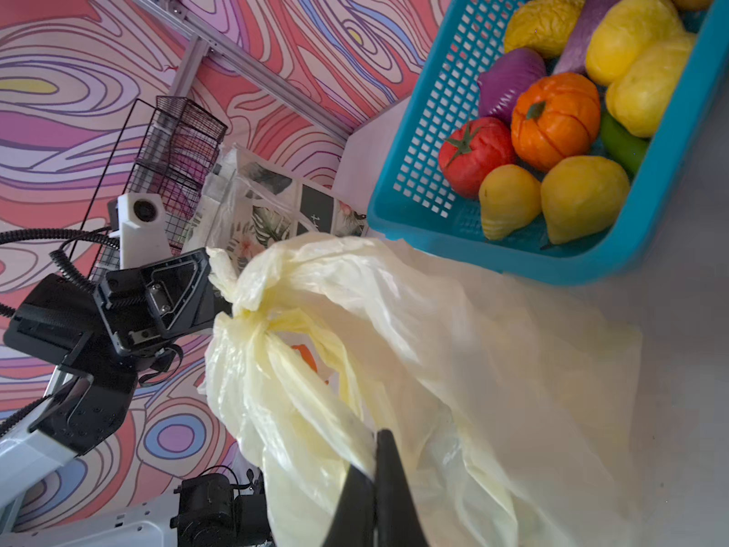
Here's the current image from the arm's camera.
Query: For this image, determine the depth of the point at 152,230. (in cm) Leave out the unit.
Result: 32.5
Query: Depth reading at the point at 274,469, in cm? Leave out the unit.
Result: 11.1
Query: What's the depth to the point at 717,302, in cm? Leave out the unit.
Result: 17.4
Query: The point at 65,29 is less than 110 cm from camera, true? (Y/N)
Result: Y
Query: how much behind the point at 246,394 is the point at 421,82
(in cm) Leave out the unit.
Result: 22.7
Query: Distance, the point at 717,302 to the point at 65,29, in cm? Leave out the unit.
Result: 98.0
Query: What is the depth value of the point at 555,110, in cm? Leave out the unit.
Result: 24.1
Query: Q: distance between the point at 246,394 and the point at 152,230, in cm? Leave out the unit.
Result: 28.5
